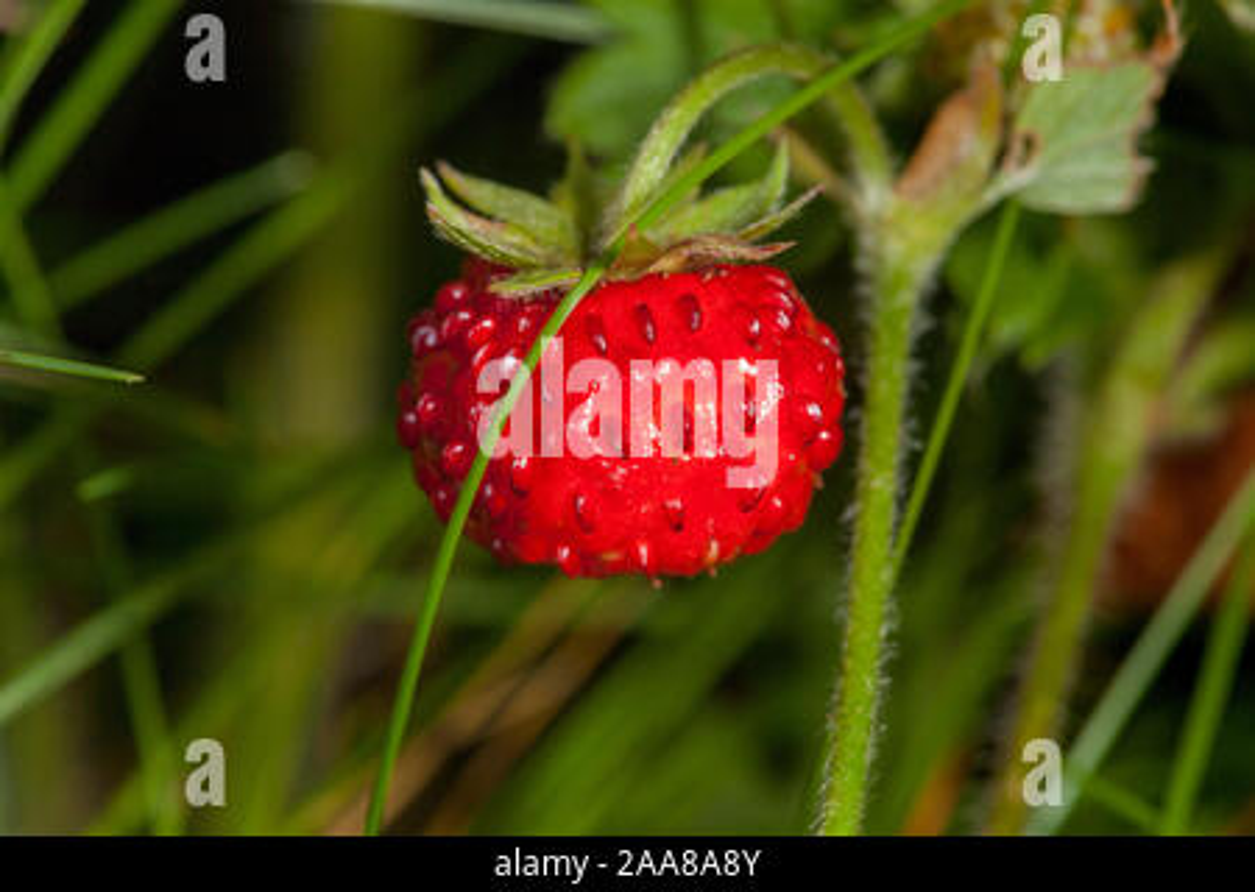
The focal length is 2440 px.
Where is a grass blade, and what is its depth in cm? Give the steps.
Location: (957, 380)
Opposite edges: (893, 572), (1013, 202)
Apparent size = √((1013 − 893)² + (572 − 202)²) = 389 px
Physical size ≈ 1.1 cm
Depth = focal length × physical size / apparent size = 2440 × 1.1 / 389 = 6.9 cm
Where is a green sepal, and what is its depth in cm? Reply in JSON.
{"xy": [483, 232], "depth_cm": 6.5}
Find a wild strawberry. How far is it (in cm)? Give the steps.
Location: (623, 383)
Opposite edges: (411, 327), (840, 439)
Apparent size = √((840 − 411)² + (439 − 327)²) = 443 px
Physical size ≈ 1.2 cm
Depth = focal length × physical size / apparent size = 2440 × 1.2 / 443 = 6.6 cm
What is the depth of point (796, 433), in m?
0.06
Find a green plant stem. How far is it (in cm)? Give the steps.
Location: (874, 539)
Opposite edges: (840, 834), (902, 260)
Apparent size = √((902 − 840)² + (834 − 260)²) = 577 px
Physical size ≈ 1.6 cm
Depth = focal length × physical size / apparent size = 2440 × 1.6 / 577 = 6.8 cm
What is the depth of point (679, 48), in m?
0.08
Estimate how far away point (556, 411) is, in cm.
6.3
